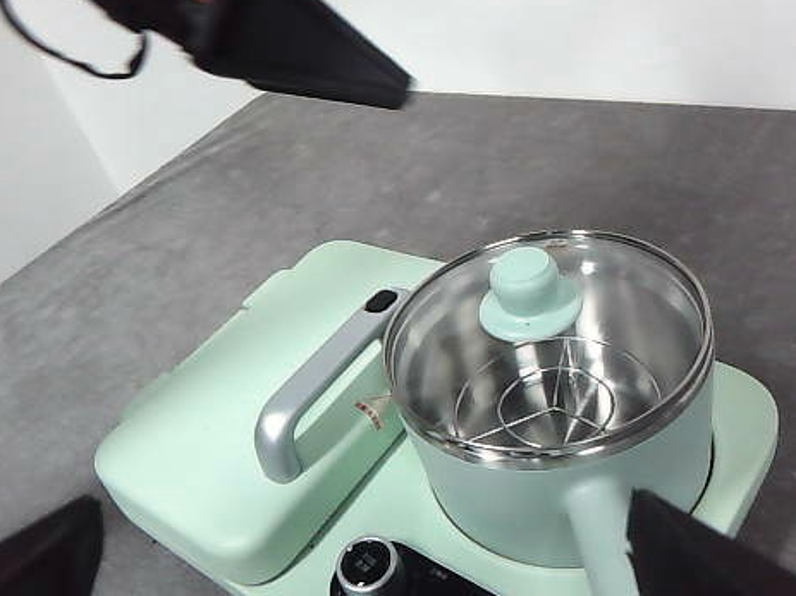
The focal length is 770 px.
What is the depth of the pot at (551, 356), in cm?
39.1
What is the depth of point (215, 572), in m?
0.43
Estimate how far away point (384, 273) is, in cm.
54.5
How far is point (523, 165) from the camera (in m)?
0.77
